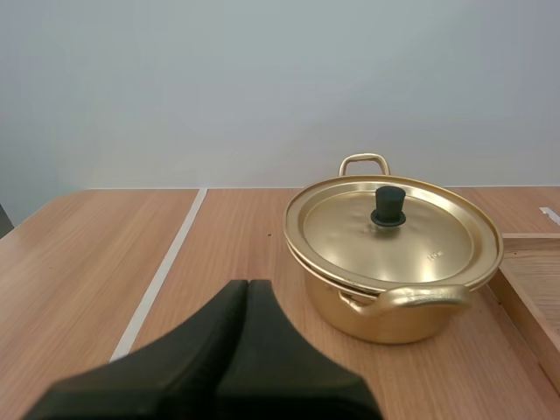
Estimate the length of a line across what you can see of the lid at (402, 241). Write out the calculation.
Physical span ≈ 16.9 cm
Edge pixels: (302, 191), (483, 282)
Apparent span = √((483 - 302)² + (282 - 191)²) = 203 px
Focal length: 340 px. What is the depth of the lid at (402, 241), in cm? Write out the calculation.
Depth = focal length · physical span / apparent span = 340 · 16.9 / 203 = 28.3 cm
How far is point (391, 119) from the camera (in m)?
0.44
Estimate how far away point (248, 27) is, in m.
0.39
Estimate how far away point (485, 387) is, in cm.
23.2
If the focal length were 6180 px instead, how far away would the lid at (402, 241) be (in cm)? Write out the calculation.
Depth = focal length · physical span / apparent span = 6180 · 16.9 / 203 = 514.5 cm
